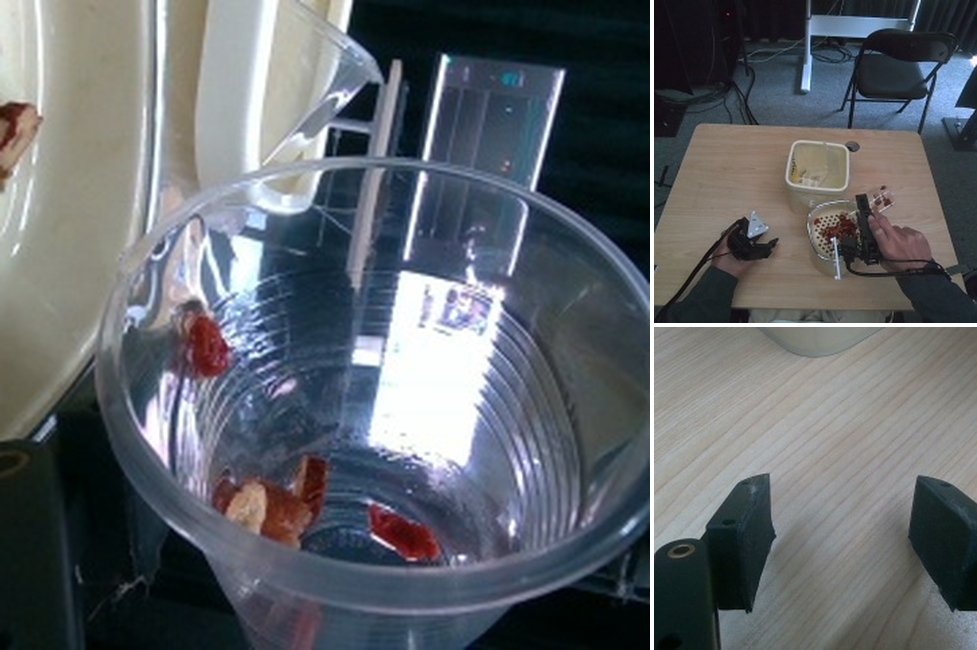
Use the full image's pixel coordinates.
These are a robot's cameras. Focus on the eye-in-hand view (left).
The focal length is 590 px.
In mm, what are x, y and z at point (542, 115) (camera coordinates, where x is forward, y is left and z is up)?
(1824, -666, 644)

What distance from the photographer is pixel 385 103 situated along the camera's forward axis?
154.2 cm

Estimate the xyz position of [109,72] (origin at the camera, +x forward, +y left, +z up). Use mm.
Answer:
(129, 48, 57)

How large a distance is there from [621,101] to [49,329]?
218.0cm

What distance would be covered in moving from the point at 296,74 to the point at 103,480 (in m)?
0.262

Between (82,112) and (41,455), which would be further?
(82,112)

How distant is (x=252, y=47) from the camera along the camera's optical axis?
148mm

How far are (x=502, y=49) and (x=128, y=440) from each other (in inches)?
82.76

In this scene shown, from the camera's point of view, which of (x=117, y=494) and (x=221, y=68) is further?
(x=221, y=68)

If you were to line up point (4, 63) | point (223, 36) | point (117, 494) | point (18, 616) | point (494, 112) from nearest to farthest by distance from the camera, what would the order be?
point (18, 616) → point (117, 494) → point (4, 63) → point (223, 36) → point (494, 112)

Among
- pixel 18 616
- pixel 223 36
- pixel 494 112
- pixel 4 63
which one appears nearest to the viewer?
pixel 18 616

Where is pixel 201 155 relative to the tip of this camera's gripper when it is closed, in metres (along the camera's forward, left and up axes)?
(0.046, 0.038, 0.053)

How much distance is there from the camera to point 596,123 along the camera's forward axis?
1946 millimetres

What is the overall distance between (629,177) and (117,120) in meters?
2.201

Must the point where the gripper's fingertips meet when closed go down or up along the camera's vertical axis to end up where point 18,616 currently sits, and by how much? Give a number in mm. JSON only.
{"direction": "down", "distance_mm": 17}

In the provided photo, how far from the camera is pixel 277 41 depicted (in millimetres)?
287

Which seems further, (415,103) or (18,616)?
(415,103)

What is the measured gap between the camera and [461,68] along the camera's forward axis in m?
1.785

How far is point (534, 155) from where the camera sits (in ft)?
6.128

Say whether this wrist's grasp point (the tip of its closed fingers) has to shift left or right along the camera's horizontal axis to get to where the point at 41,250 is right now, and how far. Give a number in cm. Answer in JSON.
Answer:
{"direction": "left", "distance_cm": 7.0}

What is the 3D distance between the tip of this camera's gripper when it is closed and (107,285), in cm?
6.3

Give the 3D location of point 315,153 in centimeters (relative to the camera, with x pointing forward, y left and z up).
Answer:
(29.8, 0.5, 8.7)

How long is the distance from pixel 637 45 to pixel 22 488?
2239 mm

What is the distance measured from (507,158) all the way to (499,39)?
1.239ft

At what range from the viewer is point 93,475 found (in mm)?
72

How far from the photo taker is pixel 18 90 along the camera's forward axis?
0.398ft

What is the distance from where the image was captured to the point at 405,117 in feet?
6.079
